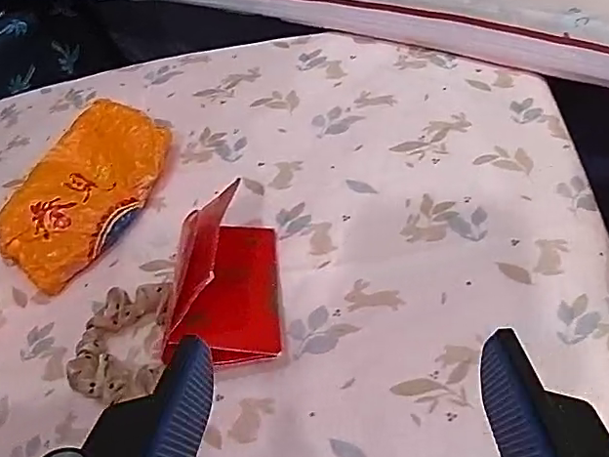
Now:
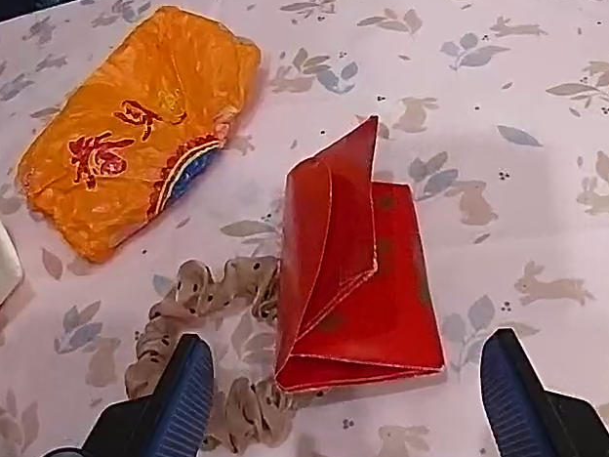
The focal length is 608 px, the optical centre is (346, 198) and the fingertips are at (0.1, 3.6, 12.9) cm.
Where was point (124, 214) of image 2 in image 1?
[70, 257]
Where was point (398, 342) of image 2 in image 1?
[249, 337]
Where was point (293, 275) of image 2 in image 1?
[176, 294]
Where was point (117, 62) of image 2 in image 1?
[66, 143]
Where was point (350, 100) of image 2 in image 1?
[239, 166]
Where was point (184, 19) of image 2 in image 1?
[114, 108]
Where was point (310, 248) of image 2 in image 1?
[192, 276]
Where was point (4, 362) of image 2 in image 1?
out of view
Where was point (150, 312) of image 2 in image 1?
[86, 325]
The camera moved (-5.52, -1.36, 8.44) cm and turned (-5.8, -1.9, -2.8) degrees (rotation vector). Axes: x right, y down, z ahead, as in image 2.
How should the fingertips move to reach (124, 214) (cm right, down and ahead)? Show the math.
In image 1: (70, 257)
Lens distortion: too large to triangulate
Depth ≈ 25.3 cm
Right of the camera ≈ -9.7 cm
Down from the camera ≈ 0.7 cm
Offset = (right, down, depth) − fingertips = (-9.7, 0.7, 25.3) − (0.1, 3.6, 12.9) = (-9.8, -2.9, 12.4) cm
Between the fingers? no
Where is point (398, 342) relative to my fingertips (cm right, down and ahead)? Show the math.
In image 1: (249, 337)
Lens distortion: small
With the camera's turn undone = (249, 337) rotated by (5.8, 1.9, 2.8) degrees = (266, 269)
Parallax in x = 266 − 398 = -132 px
Pixels from centre = 266 − 346 = -80 px
Depth = (focal length × move right − pixels from centre × move ahead) ÷ parallax = (608 × (-5.52) − (-80) × 8.44) ÷ (-132) = (-3356.16 − (-675.2)) ÷ (-132) = -2680.96 ÷ (-132) = 20.3 cm
Right of the camera = (x − centre x) × depth ÷ focal length = (398 − 346) × 20.3 ÷ 608 = 1.7 cm
Down from the camera = (y − centre y) × depth ÷ focal length = (342 − 198) × 20.3 ÷ 608 = 4.8 cm
Offset = (right, down, depth) − fingertips = (1.7, 4.8, 20.3) − (0.1, 3.6, 12.9) = (1.6, 1.2, 7.4) cm
Between the fingers? no
